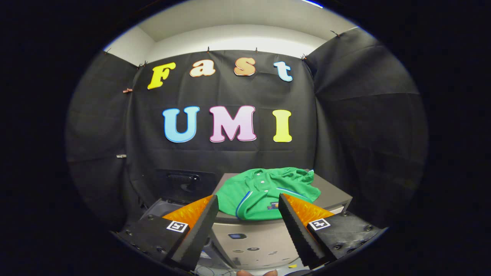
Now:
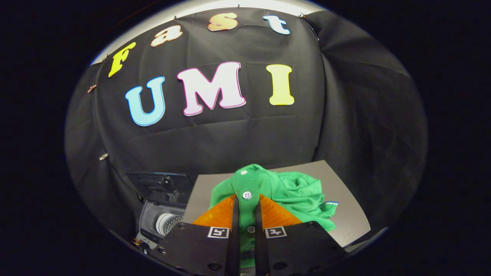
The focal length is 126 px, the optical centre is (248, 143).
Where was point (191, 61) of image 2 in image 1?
[221, 100]
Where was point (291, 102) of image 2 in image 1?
[289, 140]
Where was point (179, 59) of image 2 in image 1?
[212, 96]
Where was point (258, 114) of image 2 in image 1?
[264, 148]
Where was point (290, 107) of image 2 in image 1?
[289, 143]
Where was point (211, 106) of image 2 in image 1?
[231, 138]
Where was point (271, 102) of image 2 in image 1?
[274, 140]
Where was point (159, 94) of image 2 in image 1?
[193, 120]
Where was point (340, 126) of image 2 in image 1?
[328, 155]
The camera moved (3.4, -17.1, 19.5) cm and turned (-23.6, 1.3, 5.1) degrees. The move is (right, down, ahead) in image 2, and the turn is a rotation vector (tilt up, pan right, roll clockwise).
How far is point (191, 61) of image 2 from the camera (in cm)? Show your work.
Match in image 1: (221, 100)
Lens distortion: too large to triangulate
Estimated depth ~ 48.5 cm
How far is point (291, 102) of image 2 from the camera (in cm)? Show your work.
Match in image 1: (289, 140)
Lens distortion: too large to triangulate
Estimated depth ~ 67.9 cm
